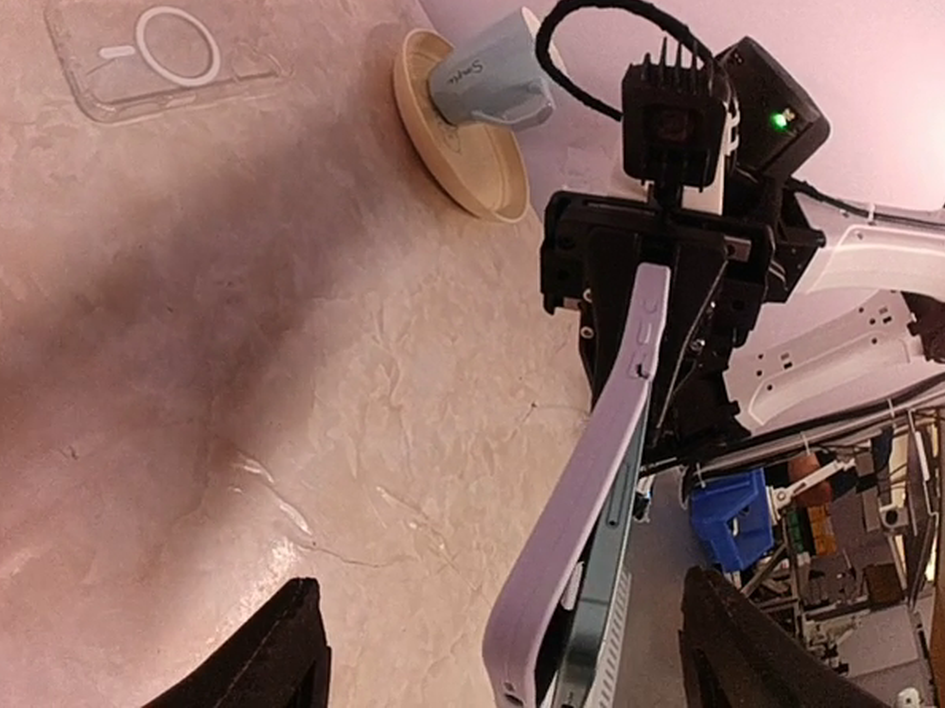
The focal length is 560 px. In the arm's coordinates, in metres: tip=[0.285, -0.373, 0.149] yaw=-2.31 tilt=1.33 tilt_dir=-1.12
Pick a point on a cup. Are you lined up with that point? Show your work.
Cup: pixel (492, 80)
Going straight down, the gripper lands at: (165, 615)
Offset right in the image ≈ 0.094 m
Offset up in the image ≈ 0.415 m
Image right, in the arm's axes = (cos(yaw), sin(yaw)) = (cos(-2.31), sin(-2.31)) = (-0.674, -0.739)
Image up, in the arm's axes = (-sin(yaw), cos(yaw)) = (0.739, -0.674)
Move = offset right × image right + offset up × image up = 0.094 × (-0.674, -0.739) + 0.415 × (0.739, -0.674) = (0.243, -0.349) m
New position = tip + move = (0.285, -0.373) + (0.243, -0.349) = (0.528, -0.722) m
Distance to move = √(0.243² + (-0.349)²) = 0.425 m
Lined up (within 0.02 m)? 0.425 ≥ 0.02, so no
